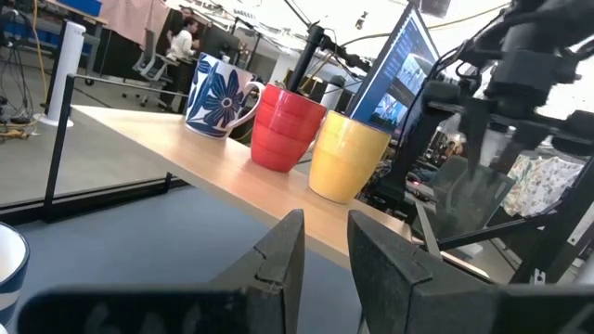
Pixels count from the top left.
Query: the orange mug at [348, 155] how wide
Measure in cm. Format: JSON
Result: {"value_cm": 8.2}
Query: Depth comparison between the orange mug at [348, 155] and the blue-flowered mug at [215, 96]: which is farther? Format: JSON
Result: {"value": "blue-flowered mug"}
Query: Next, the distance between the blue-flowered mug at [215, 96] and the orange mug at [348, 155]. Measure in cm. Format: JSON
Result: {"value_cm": 20.7}
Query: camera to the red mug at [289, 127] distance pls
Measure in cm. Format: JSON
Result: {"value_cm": 38.7}
